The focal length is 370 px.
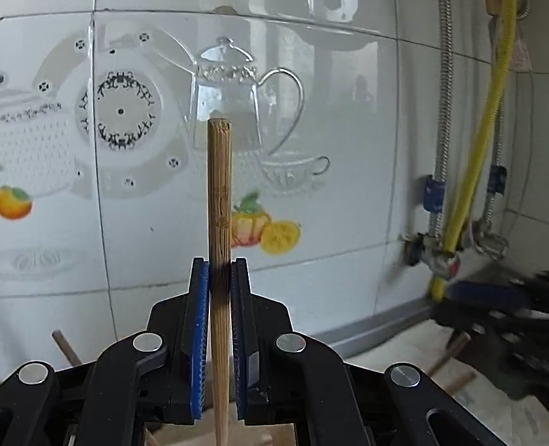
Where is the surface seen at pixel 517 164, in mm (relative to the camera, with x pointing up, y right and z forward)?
(90, 454, 571)

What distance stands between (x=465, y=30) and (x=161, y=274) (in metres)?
0.52

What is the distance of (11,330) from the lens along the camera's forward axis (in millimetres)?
289

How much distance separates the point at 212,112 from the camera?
31.7 centimetres

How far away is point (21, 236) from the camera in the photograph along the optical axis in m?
0.27

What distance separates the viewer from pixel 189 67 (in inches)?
11.60

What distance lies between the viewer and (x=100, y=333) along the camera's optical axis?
0.33 m

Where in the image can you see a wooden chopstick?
(220, 208)

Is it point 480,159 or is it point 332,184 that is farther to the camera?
point 480,159

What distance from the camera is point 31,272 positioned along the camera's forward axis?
28.4 centimetres

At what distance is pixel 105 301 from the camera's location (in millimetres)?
325

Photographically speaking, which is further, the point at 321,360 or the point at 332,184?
the point at 332,184

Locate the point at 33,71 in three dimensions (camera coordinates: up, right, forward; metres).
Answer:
(0.120, -0.193, 0.235)

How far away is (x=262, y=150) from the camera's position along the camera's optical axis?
1.148ft

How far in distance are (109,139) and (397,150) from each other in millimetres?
326

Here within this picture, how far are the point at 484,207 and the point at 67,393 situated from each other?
58.0 centimetres

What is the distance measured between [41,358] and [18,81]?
0.27m
